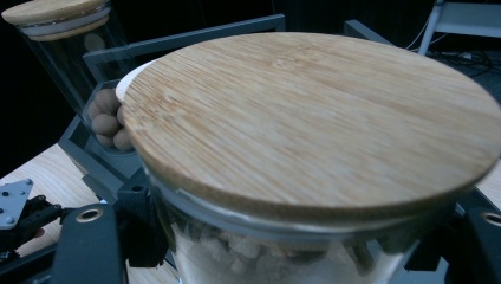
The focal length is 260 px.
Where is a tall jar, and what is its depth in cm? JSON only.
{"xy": [70, 30], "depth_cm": 17.2}
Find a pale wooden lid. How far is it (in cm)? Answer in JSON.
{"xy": [58, 12], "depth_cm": 16.4}
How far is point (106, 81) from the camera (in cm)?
20.2
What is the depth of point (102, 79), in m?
0.200
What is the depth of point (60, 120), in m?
0.849
